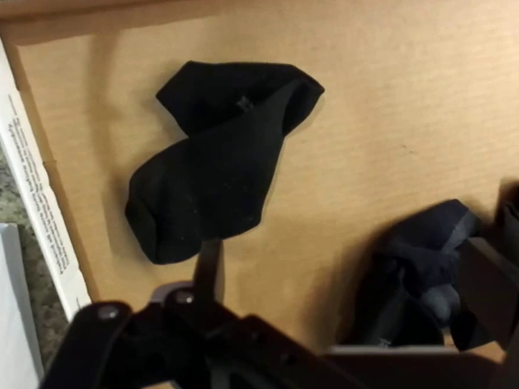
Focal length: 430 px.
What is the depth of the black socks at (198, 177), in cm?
27.5
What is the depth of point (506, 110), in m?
0.327
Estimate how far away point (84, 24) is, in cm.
24.6
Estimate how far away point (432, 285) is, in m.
0.325
